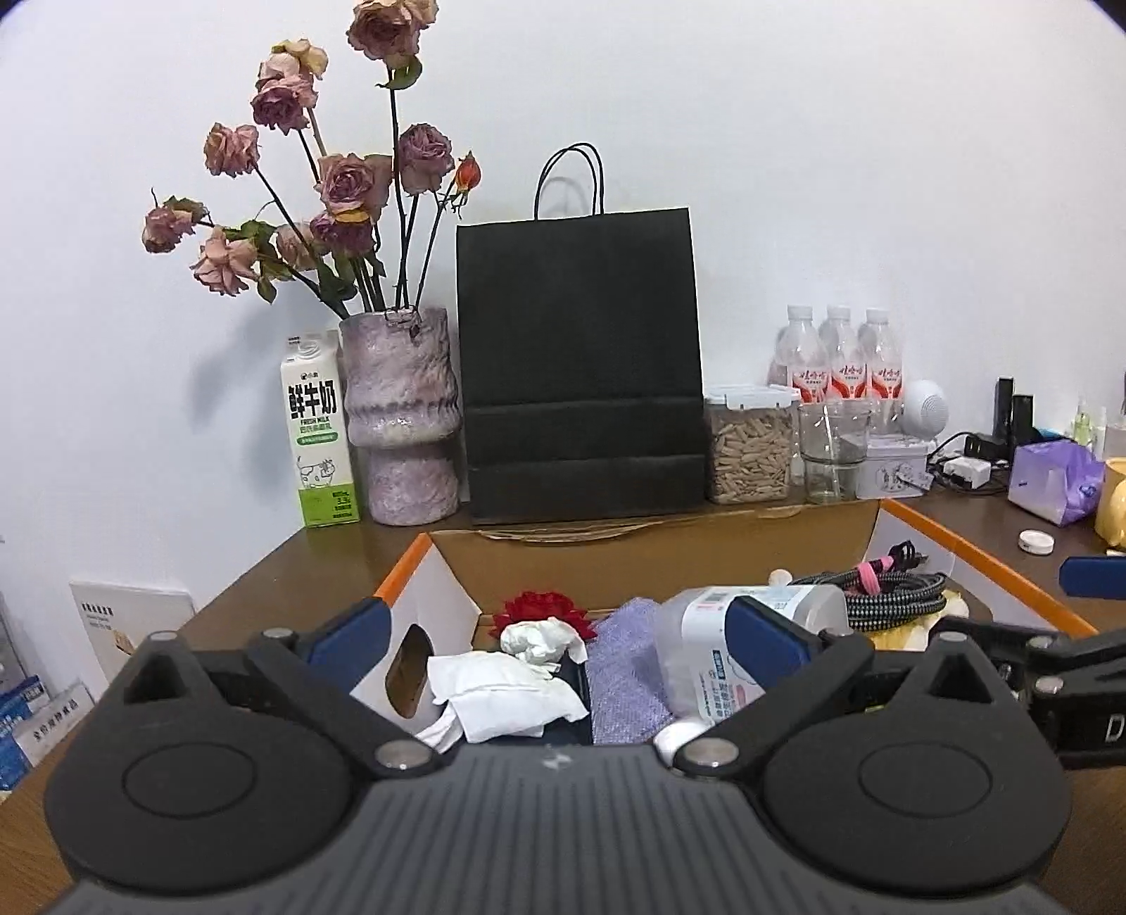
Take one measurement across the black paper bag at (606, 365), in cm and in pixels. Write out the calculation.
True size ~ 25.3 cm
Opposite edges: (462, 375), (699, 359)
Apparent size = sqrt((699 - 462)**2 + (375 - 359)**2) = 238 px
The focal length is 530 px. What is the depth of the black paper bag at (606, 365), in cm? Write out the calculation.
Depth = focal length * true size / apparent size = 530 * 25.3 / 238 = 56.3 cm
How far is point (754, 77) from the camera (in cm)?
54.5
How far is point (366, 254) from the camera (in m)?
0.477
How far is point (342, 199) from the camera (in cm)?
41.4
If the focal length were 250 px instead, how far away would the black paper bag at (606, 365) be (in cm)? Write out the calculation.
Depth = focal length * true size / apparent size = 250 * 25.3 / 238 = 26.6 cm
